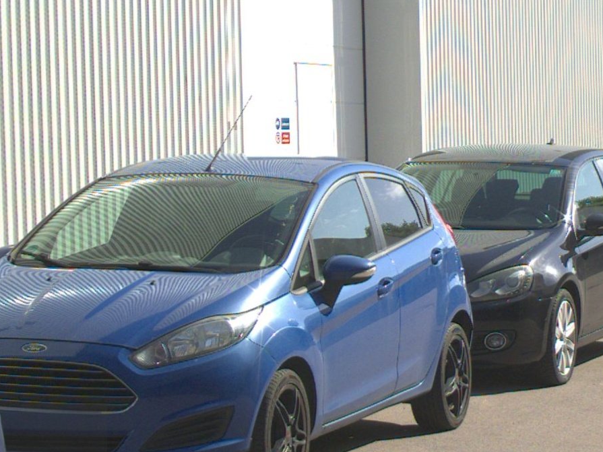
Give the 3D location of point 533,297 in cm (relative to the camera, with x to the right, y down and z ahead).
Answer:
(141, 43, 1406)

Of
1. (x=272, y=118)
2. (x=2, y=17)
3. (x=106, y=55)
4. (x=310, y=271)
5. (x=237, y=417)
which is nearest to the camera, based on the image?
(x=237, y=417)

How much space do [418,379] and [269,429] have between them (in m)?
1.83

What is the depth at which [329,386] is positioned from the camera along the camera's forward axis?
10.3 m

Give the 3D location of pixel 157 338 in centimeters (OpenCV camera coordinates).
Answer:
(-60, 46, 960)

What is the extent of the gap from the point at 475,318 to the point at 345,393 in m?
2.14

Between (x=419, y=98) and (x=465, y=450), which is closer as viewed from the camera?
(x=465, y=450)

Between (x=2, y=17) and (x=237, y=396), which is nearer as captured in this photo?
(x=237, y=396)

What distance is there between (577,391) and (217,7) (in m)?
7.22

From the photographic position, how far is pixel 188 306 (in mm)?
9849

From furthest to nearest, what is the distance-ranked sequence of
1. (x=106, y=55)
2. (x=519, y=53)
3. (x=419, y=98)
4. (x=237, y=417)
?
(x=519, y=53) → (x=419, y=98) → (x=106, y=55) → (x=237, y=417)

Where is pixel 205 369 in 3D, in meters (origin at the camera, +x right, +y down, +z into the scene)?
(-0.39, 0.59, 9.54)

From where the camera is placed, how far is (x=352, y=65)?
83.2 ft

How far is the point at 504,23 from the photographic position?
92.9 feet

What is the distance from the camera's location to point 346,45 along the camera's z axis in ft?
82.6

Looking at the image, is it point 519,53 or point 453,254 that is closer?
point 453,254

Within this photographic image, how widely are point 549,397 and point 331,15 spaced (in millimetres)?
11287

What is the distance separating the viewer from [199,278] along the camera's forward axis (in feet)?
33.6

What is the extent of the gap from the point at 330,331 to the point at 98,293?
1047 mm

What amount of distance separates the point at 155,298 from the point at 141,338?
16.2 inches

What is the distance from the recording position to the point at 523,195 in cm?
1708

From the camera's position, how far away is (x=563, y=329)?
46.0 feet

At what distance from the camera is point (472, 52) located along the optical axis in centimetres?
2716
